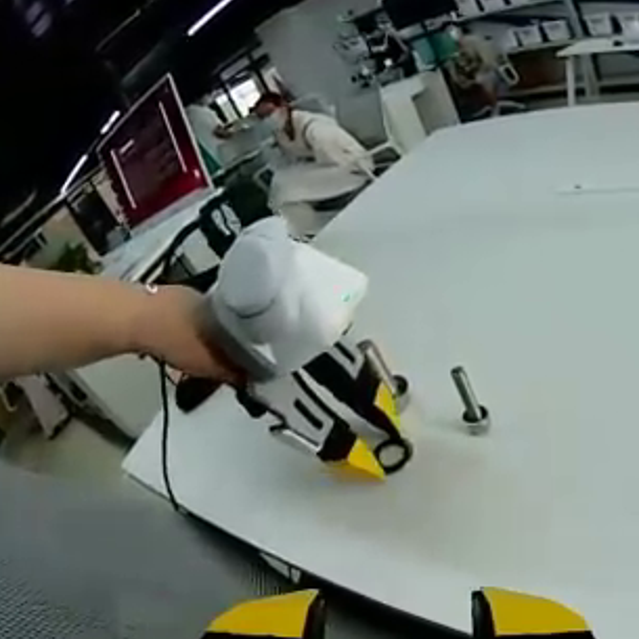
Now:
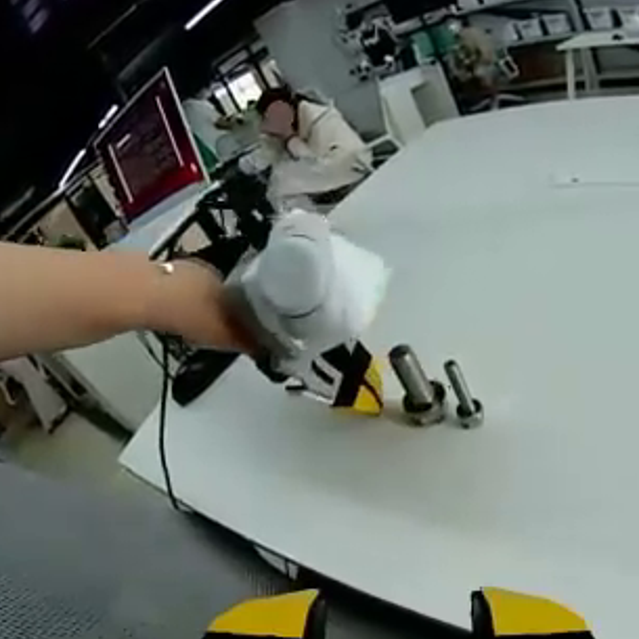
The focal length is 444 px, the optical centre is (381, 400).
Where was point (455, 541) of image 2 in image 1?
[458, 547]
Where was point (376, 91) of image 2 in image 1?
[377, 98]
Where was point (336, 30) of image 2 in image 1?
[337, 36]
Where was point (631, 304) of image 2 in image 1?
[633, 311]
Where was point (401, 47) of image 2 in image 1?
[404, 53]
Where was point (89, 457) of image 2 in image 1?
[90, 462]
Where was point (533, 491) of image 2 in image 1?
[535, 497]
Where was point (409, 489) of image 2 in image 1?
[412, 495]
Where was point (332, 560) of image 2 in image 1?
[335, 566]
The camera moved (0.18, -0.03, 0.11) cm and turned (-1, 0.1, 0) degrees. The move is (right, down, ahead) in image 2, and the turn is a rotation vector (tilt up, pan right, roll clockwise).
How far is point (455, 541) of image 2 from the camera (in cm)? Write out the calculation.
In image 1: (458, 547)
Lens distortion: too large to triangulate
Depth ≈ 27.5 cm
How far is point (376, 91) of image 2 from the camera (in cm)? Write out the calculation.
In image 1: (377, 98)
Lens distortion: too large to triangulate
Depth ≈ 203.8 cm
